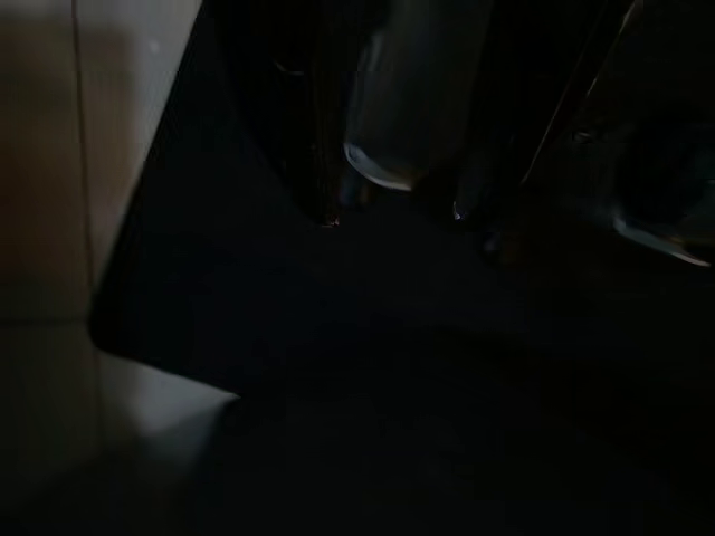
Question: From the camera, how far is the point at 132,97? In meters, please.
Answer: ~0.615 meters.

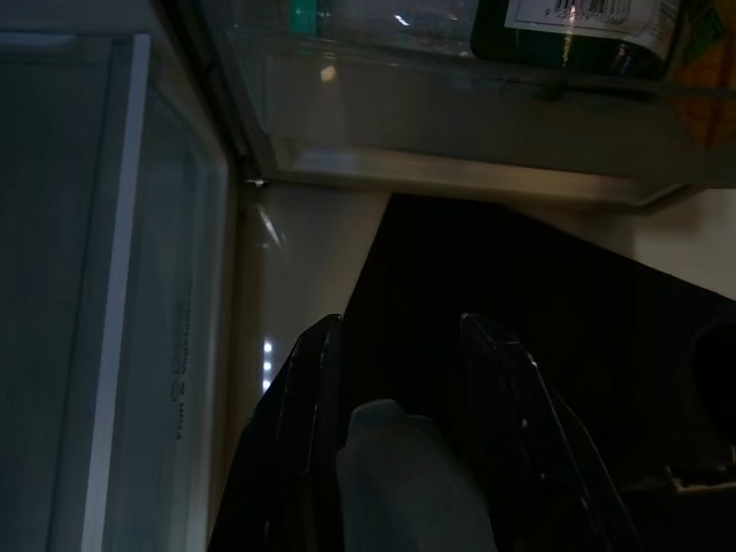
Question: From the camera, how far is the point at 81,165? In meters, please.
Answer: ~0.324 meters.

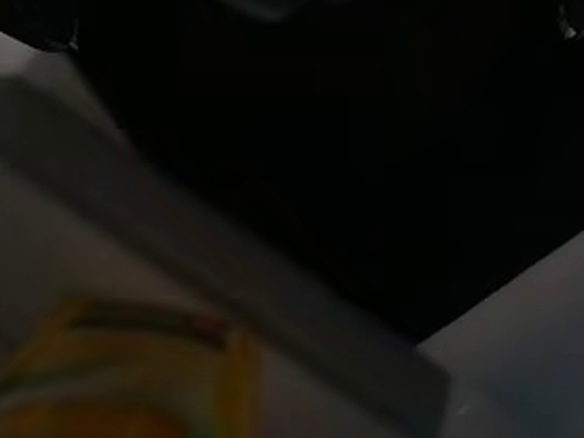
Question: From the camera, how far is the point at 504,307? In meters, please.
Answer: ~0.663 meters.

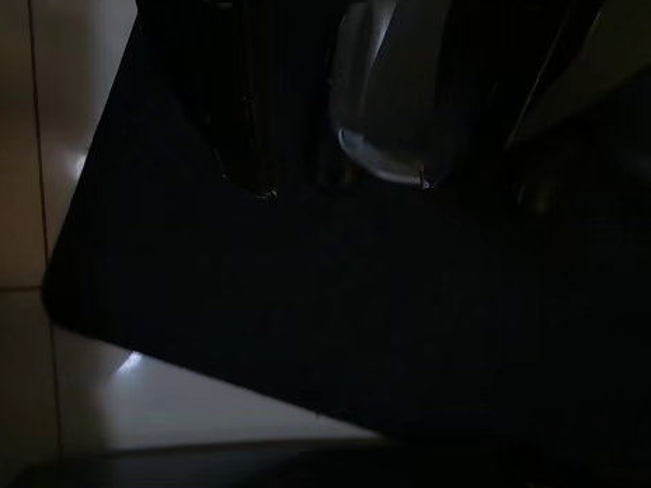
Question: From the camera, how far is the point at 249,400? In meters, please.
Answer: ~0.657 meters.

